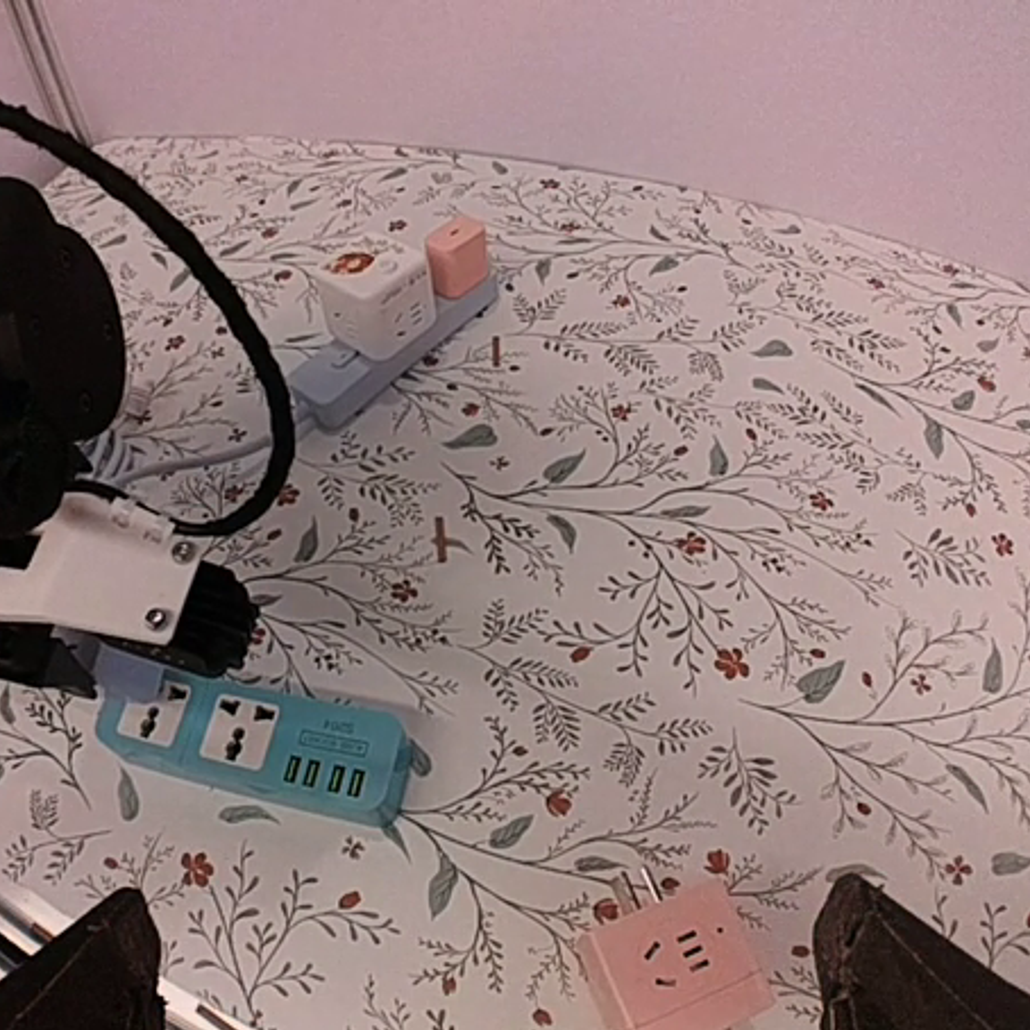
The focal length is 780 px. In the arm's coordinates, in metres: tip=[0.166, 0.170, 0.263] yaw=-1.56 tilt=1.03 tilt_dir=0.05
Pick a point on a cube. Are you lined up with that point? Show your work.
Cube: pixel (375, 284)
Going straight down, the gripper lands at: (529, 985)
Error right in the picture ≈ -0.069 m
Error up in the picture ≈ 0.367 m
Picture right, in the arm's axes = (cos(yaw), sin(yaw)) = (cos(-1.56), sin(-1.56)) = (0.011, -1.000)
Picture up, in the arm's axes = (-sin(yaw), cos(yaw)) = (1.000, 0.011)
Move = error right × picture right + error up × picture up = -0.069 × (0.011, -1.000) + 0.367 × (1.000, 0.011) = (0.366, 0.073) m
Target = tip + move = (0.166, 0.170) + (0.366, 0.073) = (0.532, 0.243) m
Length of the move = √(0.366² + 0.073²) = 0.373 m
Lined up (within 0.02 m)? 0.373 ≥ 0.02, so no
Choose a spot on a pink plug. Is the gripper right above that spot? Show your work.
Pink plug: pixel (672, 969)
Going straight down, the gripper lands at: (529, 985)
Error right in the picture ≈ 0.055 m
Error up in the picture ≈ -0.001 m
Picture right, in the arm's axes = (cos(yaw), sin(yaw)) = (cos(-1.56), sin(-1.56)) = (0.011, -1.000)
Picture up, in the arm's axes = (-sin(yaw), cos(yaw)) = (1.000, 0.011)
Move = error right × picture right + error up × picture up = 0.055 × (0.011, -1.000) + (-0.001) × (1.000, 0.011) = (0.000, -0.055) m
Target = tip + move = (0.166, 0.170) + (0.000, -0.055) = (0.166, 0.115) m
Length of the move = √(0.000² + (-0.055)²) = 0.055 m
Lined up (within 0.02 m)? 0.055 ≥ 0.02, so no
